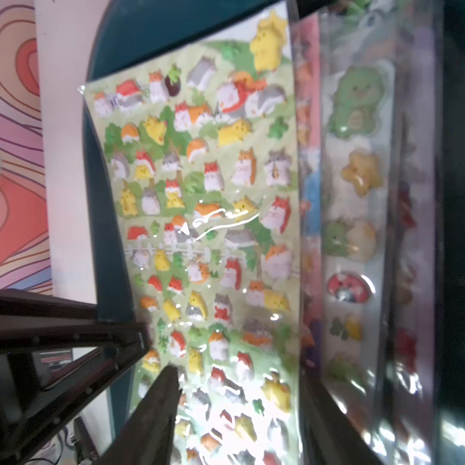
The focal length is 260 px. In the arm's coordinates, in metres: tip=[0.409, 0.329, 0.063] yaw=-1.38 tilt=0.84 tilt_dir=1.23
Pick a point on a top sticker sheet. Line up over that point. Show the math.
Top sticker sheet: pixel (209, 202)
Spot straight below the gripper: (270, 358)
Gap right in the picture ~ -0.025 m
Gap up in the picture ~ 0.062 m
Picture right, in the arm's axes = (cos(yaw), sin(yaw)) = (cos(-1.38), sin(-1.38)) = (0.190, -0.982)
Picture up, in the arm's axes = (-sin(yaw), cos(yaw)) = (0.982, 0.190)
Move = gap right * picture right + gap up * picture up = -0.025 * (0.190, -0.982) + 0.062 * (0.982, 0.190) = (0.056, 0.036) m
Goal = tip + move = (0.409, 0.329) + (0.056, 0.036) = (0.465, 0.365) m
Length of the move = sqrt(0.056**2 + 0.036**2) = 0.067 m
Lined up to begin with (within 0.02 m)? 0.067 >= 0.02, so no
